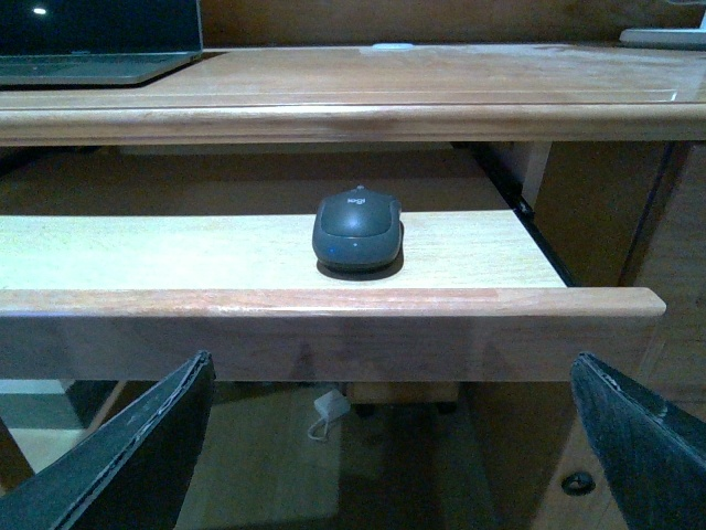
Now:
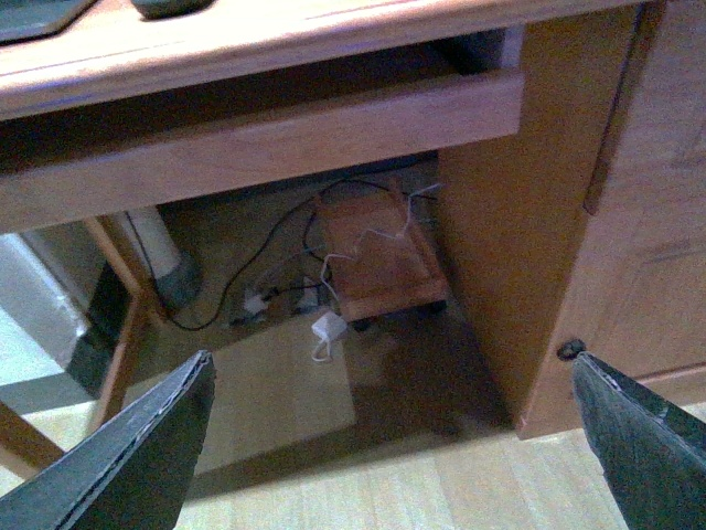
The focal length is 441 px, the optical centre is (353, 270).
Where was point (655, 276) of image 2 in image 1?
hidden
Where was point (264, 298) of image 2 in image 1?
hidden
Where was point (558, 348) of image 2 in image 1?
[564, 478]
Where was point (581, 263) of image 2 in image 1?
hidden
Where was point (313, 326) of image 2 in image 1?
[316, 401]
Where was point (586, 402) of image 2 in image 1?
on the gripper
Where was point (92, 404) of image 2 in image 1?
[79, 432]
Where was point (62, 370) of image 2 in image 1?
[62, 391]
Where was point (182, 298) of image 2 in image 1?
hidden
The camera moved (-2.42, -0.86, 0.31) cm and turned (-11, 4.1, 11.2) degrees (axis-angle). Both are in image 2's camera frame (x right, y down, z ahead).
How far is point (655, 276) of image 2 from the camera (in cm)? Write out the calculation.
Same point in image 1: hidden, so can't triangulate
Depth by eye ≈ 55.8 cm
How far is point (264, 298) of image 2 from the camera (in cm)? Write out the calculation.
Same point in image 1: hidden, so can't triangulate
Depth by eye ≈ 119.9 cm
